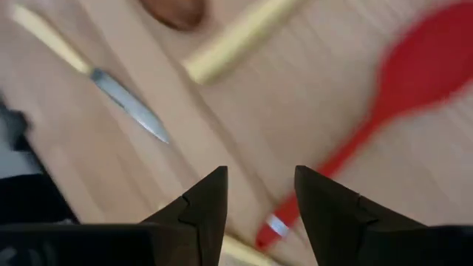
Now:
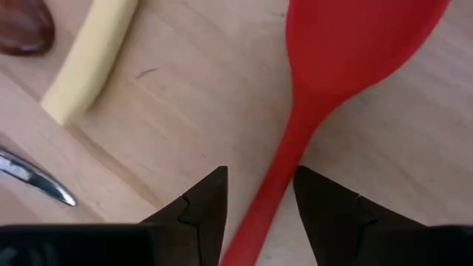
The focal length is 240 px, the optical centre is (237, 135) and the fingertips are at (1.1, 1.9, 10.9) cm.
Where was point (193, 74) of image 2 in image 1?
[303, 73]
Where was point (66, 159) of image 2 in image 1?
[178, 108]
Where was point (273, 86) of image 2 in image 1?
[356, 97]
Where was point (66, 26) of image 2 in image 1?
[216, 18]
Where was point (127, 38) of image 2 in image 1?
[265, 38]
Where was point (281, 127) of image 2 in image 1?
[354, 124]
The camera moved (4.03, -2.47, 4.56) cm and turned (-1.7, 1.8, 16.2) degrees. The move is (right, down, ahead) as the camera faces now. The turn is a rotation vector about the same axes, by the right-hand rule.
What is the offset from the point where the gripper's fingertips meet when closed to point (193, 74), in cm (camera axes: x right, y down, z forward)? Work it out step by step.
Match in image 1: (303, 73)
Lens distortion: small
Corrected for the turn = (303, 73) rotated by (1.7, -1.8, -16.2) degrees = (275, 51)
Parallax in x = 275 − 193 = 82 px
Pixels from centre = 275 − 237 = 38 px
Depth = (focal length × move right − pixels from centre × move ahead) ÷ parallax = (240 × 4.03 − 38 × 4.56) ÷ 82 = (967.2 − 173.28) ÷ 82 = 793.92 ÷ 82 = 9.7 cm
Right of the camera = (x − centre x) × depth ÷ focal length = (193 − 237) × 9.7 ÷ 240 = -1.8 cm
Down from the camera = (y − centre y) × depth ÷ focal length = (74 − 135) × 9.7 ÷ 240 = -2.5 cm
Offset = (right, down, depth) − fingertips = (-1.8, -2.5, 9.7) − (1.1, 1.9, 10.9) = (-2.9, -4.4, -1.2) cm
If I closed now, would that point be between the fingertips? no
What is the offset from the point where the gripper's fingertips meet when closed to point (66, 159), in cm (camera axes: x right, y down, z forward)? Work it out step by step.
Match in image 1: (178, 108)
Lens distortion: small
Corrected for the turn = (178, 108) rotated by (1.7, -1.8, -16.2) degrees = (164, 119)
Parallax in x = 164 − 66 = 98 px
Pixels from centre = 164 − 237 = -73 px
Depth = (focal length × move right − pixels from centre × move ahead) ÷ parallax = (240 × 4.03 − (-73) × 4.56) ÷ 98 = (967.2 − (-332.88)) ÷ 98 = 1300.08 ÷ 98 = 13.3 cm
Right of the camera = (x − centre x) × depth ÷ focal length = (66 − 237) × 13.3 ÷ 240 = -9.5 cm
Down from the camera = (y − centre y) × depth ÷ focal length = (159 − 135) × 13.3 ÷ 240 = 1.3 cm
Offset = (right, down, depth) − fingertips = (-9.5, 1.3, 13.3) − (1.1, 1.9, 10.9) = (-10.6, -0.6, 2.4) cm
If I closed now, would that point be between the fingertips? no
